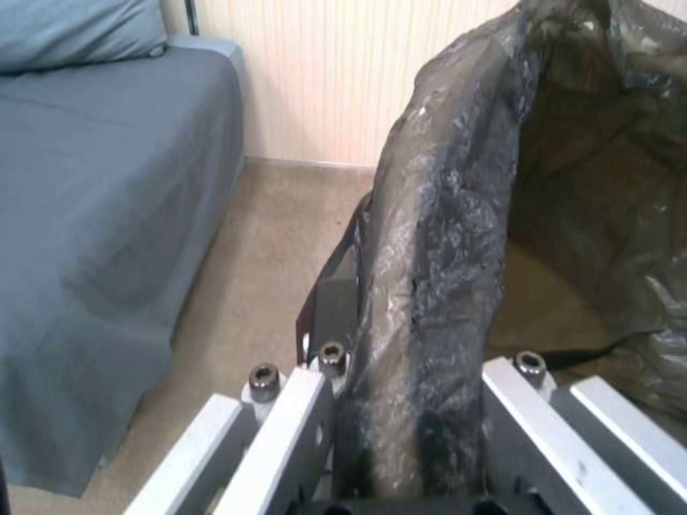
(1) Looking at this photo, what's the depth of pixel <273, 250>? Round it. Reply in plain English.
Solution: In camera coordinates, pixel <273, 250> has a depth of 90 centimetres.
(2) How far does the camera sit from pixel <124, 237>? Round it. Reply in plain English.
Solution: From where the picture was taken, pixel <124, 237> is about 47 centimetres away.
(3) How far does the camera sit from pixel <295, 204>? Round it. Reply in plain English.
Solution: The scene depth at pixel <295, 204> is 103 centimetres.
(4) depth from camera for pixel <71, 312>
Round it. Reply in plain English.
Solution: Pixel <71, 312> sits 39 centimetres from the camera.
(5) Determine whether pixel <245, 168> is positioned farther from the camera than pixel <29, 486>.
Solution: yes
